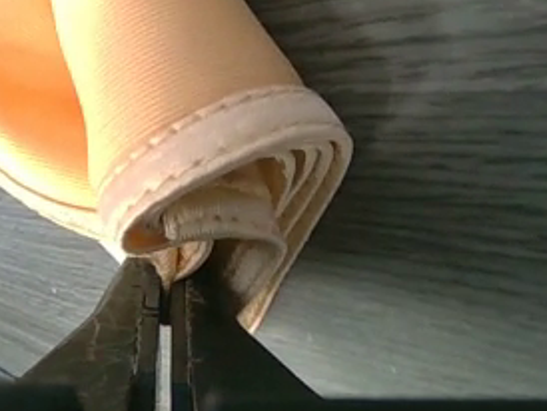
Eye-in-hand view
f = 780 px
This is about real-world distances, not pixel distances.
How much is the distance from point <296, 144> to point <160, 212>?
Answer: About 0.8 inches.
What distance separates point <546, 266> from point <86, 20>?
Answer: About 2.6 inches.
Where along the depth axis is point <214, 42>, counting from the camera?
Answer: About 3.9 inches.
